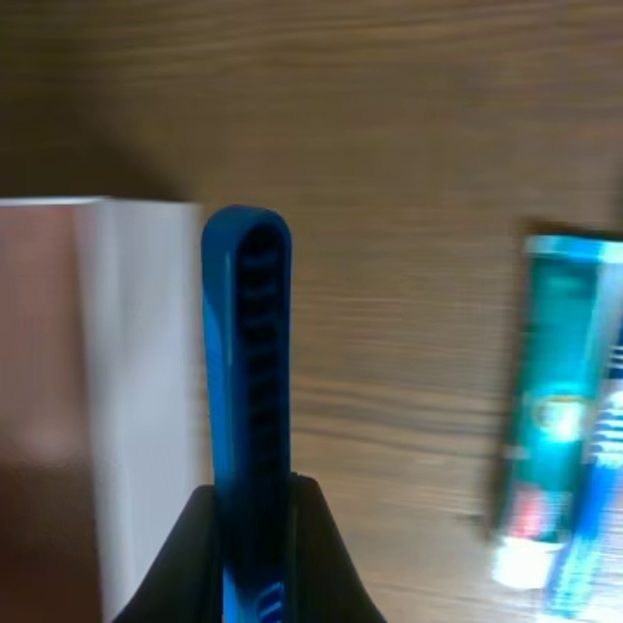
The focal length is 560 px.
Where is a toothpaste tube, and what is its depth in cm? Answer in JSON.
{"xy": [578, 267], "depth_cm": 21.4}
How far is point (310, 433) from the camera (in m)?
0.26
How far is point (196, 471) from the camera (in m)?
0.28
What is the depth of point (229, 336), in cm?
8.1
